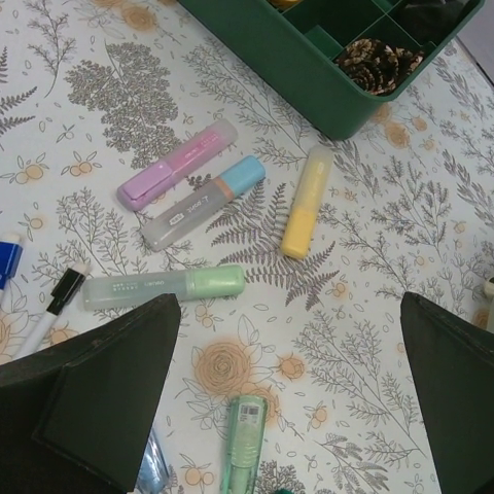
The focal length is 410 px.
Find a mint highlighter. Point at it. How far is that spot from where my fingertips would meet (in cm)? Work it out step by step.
Where the fingertips would meet: pixel (288, 303), depth ≈ 14.9 cm
Mint highlighter: pixel (247, 409), depth ≈ 29.9 cm
Forward = object depth - fingertip depth = 29.9 - 14.9 = 15.0 cm
Right of the fingertips ≈ -3.2 cm
Down from the fingertips ≈ 9.8 cm
Total distance = √(forward² + right² + down²) = √(15.0² + (-3.2)² + 9.8²) = 18.2 cm
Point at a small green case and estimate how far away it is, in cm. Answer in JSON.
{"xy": [290, 46], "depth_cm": 34.3}
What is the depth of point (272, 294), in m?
0.34
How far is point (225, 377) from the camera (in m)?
0.31
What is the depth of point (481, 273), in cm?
42.1
